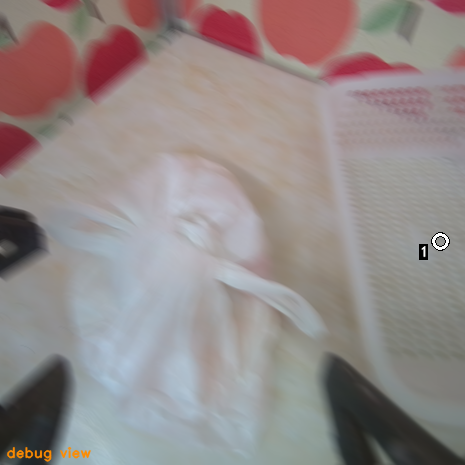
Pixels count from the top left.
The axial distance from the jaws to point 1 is 8.7 inches.
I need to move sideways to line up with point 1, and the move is 12.5 inches to the right.
